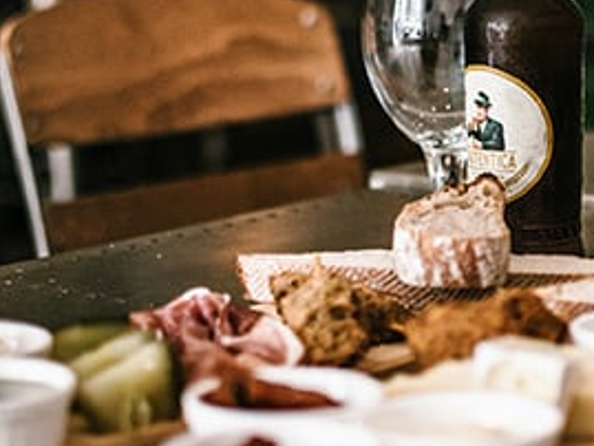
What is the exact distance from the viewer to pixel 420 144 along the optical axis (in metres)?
1.66

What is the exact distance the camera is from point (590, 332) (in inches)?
43.2

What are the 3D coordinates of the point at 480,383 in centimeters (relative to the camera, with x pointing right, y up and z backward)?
(9, -8, -100)

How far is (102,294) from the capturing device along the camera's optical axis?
154cm

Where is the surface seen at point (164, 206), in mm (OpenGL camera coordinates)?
(-133, 17, -2127)

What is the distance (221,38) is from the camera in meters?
2.33

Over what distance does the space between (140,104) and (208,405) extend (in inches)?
50.6

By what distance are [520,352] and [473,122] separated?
1.71 ft

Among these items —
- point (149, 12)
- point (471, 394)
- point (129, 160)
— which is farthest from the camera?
point (129, 160)

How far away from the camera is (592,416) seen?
101cm

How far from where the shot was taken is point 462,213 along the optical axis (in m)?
1.30

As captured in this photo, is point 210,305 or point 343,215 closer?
point 210,305

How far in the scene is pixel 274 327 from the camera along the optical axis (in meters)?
1.14

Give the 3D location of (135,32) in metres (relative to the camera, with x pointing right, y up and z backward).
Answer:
(-0.17, 0.20, -2.24)

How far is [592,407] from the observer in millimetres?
1008

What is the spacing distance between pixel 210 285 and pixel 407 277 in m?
0.31

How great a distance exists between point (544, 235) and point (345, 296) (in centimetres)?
39

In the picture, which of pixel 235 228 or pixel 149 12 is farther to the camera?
pixel 149 12

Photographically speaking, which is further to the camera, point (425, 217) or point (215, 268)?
point (215, 268)

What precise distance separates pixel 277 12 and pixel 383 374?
125 cm

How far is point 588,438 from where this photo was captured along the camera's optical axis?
102 cm

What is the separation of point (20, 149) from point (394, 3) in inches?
24.7

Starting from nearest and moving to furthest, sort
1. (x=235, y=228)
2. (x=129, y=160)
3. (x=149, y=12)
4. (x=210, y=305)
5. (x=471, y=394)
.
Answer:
(x=471, y=394)
(x=210, y=305)
(x=235, y=228)
(x=149, y=12)
(x=129, y=160)
